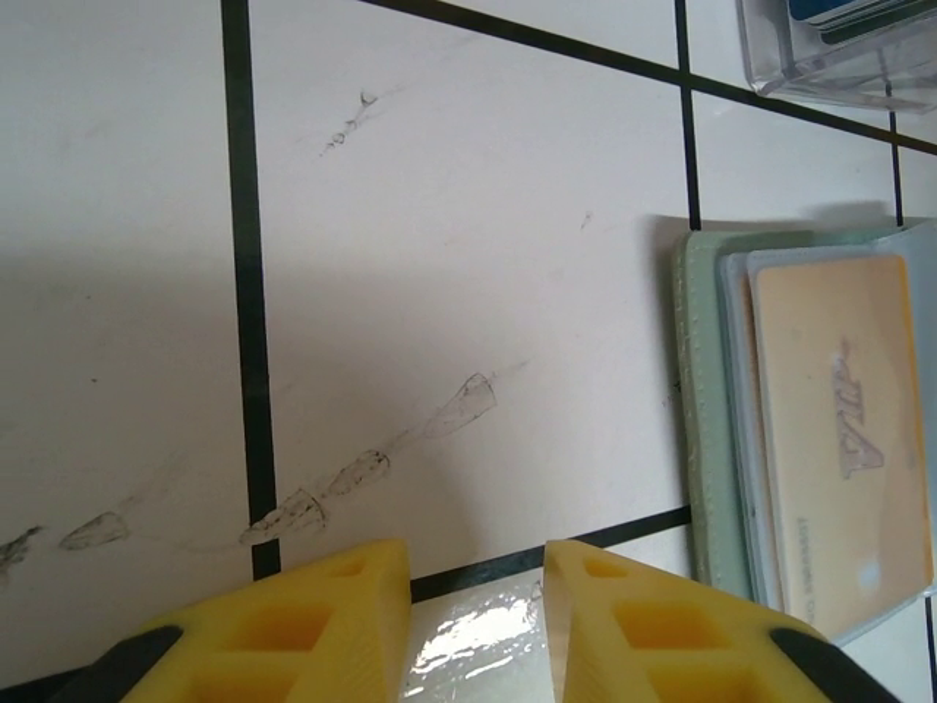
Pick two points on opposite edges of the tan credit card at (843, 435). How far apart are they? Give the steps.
Physical span ≈ 8.8 cm
Edge pixels: (827, 262), (861, 622)
Span in the image = √((861 - 827)² + (622 - 262)²) = 362 px
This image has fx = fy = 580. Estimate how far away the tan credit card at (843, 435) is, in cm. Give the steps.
Distance = focal length × physical span / span in the image = 580 × 8.8 / 362 = 14.1 cm
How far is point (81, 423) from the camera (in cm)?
7.4
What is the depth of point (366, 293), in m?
0.094
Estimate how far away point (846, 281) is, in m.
0.141
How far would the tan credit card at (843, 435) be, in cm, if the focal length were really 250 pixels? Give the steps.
Distance = focal length × physical span / span in the image = 250 × 8.8 / 362 = 6.1 cm
